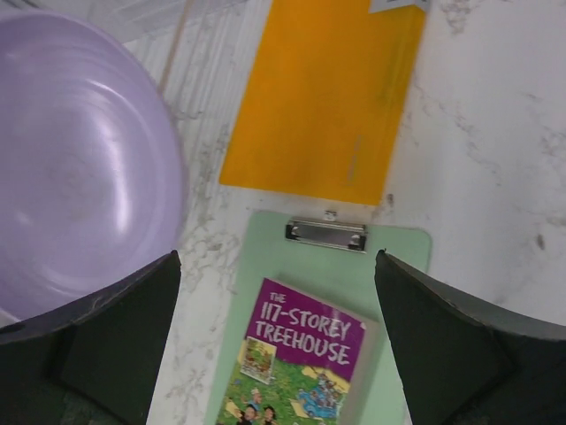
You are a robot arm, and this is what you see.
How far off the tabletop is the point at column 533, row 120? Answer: Relative to the tabletop, the height of the point at column 533, row 120 is 0.0 inches.
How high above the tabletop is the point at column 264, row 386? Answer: The point at column 264, row 386 is 1.0 inches above the tabletop.
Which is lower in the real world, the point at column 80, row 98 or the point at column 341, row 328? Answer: Of the point at column 80, row 98 and the point at column 341, row 328, the point at column 341, row 328 is lower.
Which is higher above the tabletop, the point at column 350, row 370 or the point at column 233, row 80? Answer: Of the point at column 350, row 370 and the point at column 233, row 80, the point at column 350, row 370 is higher.
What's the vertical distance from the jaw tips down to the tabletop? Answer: The fingertips are 8.4 inches off the tabletop.
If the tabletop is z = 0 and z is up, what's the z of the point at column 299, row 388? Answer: Relative to the tabletop, the height of the point at column 299, row 388 is 1.1 inches.
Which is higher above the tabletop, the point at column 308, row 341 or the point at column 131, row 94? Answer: The one that's higher is the point at column 131, row 94.
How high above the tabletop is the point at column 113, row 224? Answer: Measured up from the tabletop, the point at column 113, row 224 is at 8.3 inches.
